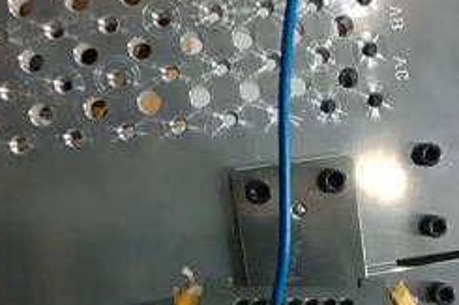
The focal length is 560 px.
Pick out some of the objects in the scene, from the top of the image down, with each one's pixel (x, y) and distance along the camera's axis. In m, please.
- black bolt: [347, 77]; 0.230 m
- black bolt: [429, 154]; 0.236 m
- black bolt: [332, 180]; 0.226 m
- black bolt: [257, 191]; 0.224 m
- black bolt: [433, 225]; 0.240 m

